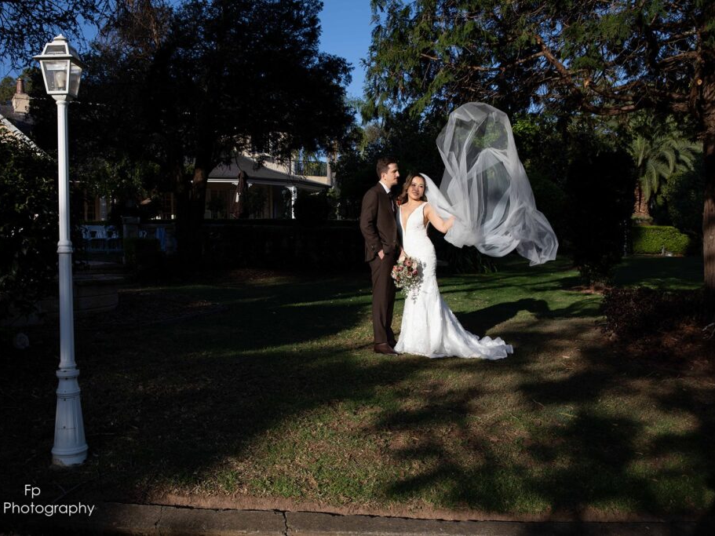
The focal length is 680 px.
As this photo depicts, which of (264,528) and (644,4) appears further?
(644,4)

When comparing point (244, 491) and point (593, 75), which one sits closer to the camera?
point (244, 491)

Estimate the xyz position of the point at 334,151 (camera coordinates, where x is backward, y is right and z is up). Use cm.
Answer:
(-1905, -64, 326)

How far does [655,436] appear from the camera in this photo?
524cm

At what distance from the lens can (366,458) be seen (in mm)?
4858

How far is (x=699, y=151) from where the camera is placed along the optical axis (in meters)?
34.7

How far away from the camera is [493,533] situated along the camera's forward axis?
3922 millimetres

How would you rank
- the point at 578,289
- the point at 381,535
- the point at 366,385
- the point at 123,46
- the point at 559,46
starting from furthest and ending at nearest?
the point at 123,46 → the point at 578,289 → the point at 559,46 → the point at 366,385 → the point at 381,535

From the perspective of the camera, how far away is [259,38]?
15869 millimetres

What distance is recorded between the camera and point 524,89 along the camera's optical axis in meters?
10.0

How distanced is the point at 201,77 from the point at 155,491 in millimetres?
13140

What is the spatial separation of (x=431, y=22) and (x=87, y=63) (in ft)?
35.9

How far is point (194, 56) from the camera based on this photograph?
623 inches

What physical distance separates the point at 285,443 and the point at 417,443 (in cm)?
99

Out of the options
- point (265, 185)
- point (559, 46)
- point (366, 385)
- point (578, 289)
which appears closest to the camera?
point (366, 385)

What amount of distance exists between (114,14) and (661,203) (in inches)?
1148

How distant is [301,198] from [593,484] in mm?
16488

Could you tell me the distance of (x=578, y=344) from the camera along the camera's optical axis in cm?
841

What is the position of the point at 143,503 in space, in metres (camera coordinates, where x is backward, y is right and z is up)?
(-4.20, -1.33, -1.46)

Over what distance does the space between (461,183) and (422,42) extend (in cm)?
211

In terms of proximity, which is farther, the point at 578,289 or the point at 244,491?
the point at 578,289

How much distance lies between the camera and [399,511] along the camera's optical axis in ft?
13.6

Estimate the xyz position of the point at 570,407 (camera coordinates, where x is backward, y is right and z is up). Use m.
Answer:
(-5.91, 1.82, -1.20)
